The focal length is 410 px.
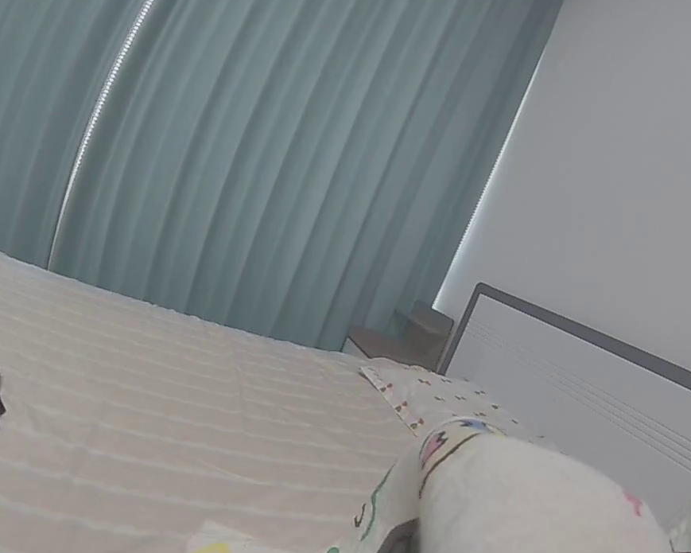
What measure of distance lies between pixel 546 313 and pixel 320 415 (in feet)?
2.732

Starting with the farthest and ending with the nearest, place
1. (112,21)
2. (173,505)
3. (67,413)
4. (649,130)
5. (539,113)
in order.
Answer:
1. (539,113)
2. (112,21)
3. (649,130)
4. (67,413)
5. (173,505)

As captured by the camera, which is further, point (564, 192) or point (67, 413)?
point (564, 192)

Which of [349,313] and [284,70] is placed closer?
[284,70]

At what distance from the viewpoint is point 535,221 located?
1502 millimetres

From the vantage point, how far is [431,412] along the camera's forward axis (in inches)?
41.86

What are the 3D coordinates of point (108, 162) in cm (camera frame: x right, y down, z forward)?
(-89.3, -42.8, 146.2)

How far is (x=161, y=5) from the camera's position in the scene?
4.546 feet

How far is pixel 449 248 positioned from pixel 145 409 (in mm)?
1555

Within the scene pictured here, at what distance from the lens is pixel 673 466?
2.293 feet

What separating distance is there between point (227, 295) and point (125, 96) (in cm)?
85.7

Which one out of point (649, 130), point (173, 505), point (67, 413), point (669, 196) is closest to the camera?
point (173, 505)

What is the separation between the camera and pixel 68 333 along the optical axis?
2.953 feet

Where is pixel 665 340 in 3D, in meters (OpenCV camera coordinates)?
(0.825, 0.158, 0.858)

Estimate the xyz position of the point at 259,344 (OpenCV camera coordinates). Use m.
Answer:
(-0.285, 0.219, 1.348)

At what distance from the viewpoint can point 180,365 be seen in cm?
98.4

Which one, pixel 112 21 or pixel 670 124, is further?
pixel 112 21

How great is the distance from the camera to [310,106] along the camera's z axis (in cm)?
164.0

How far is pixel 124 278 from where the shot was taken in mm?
1560

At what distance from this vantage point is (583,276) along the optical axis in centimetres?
119.6

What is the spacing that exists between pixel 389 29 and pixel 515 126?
754mm

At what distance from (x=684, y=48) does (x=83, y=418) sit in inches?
77.52

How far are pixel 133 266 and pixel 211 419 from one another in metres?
1.002
